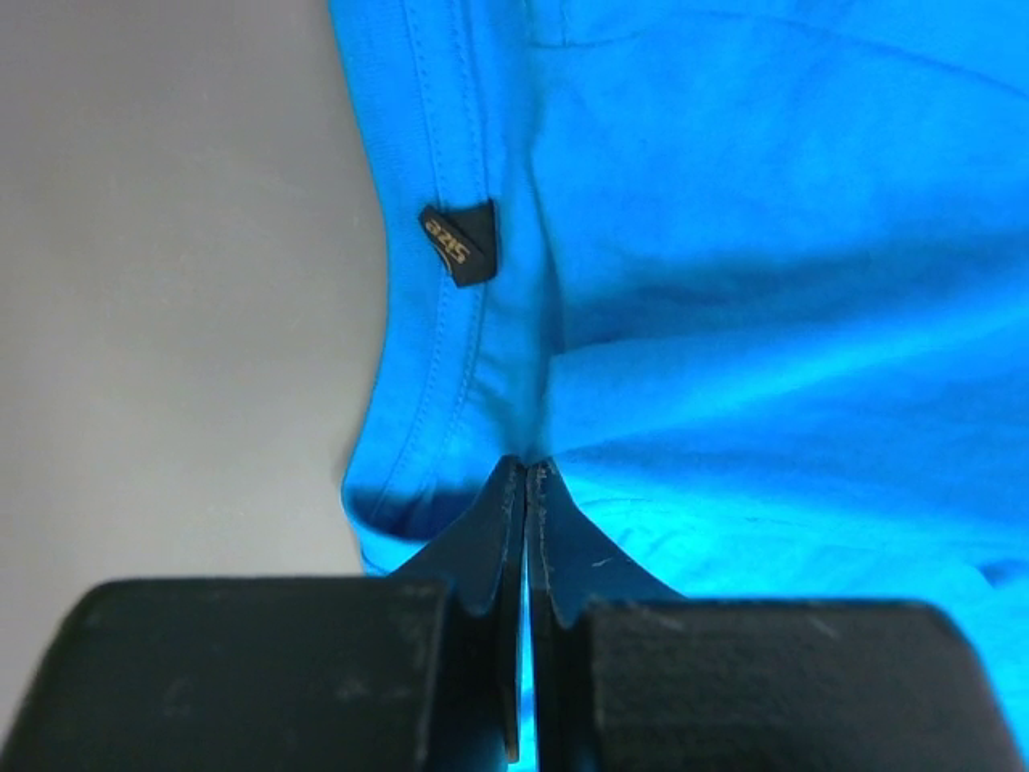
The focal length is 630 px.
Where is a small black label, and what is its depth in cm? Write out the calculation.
Pixel: (462, 234)
Edge pixels: (456, 210), (462, 287)
Span in pixels = √((462 - 456)² + (287 - 210)²) = 77 px
Physical span ≈ 1.6 cm
Depth = focal length × physical span / span in pixels = 630 × 1.6 / 77 = 13.1 cm
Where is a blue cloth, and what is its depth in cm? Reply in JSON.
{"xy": [751, 317], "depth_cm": 14.6}
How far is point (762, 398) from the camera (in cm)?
15.5
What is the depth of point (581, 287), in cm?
14.0
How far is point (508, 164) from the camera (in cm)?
12.6
